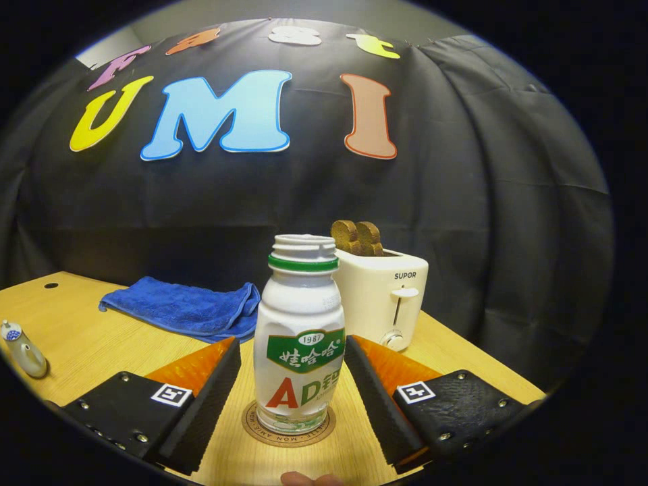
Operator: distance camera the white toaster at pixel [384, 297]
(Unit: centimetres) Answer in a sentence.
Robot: As far as I can tell, the white toaster at pixel [384, 297] is 24.6 cm from the camera.
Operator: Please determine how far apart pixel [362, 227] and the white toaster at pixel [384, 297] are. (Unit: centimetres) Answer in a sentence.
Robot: Going straight from pixel [362, 227] to the white toaster at pixel [384, 297] covers 13.7 cm.
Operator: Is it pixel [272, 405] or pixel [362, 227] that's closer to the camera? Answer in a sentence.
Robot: The nearer to the camera, of pixel [272, 405] and pixel [362, 227], is pixel [272, 405].
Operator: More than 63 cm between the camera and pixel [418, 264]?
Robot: No
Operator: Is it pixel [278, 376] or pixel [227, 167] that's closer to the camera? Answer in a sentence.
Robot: Measured from the camera, the closer of pixel [278, 376] and pixel [227, 167] is pixel [278, 376].
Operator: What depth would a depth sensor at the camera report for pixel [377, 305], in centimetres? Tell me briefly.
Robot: Looking through the camera, pixel [377, 305] is about 24.8 cm away.
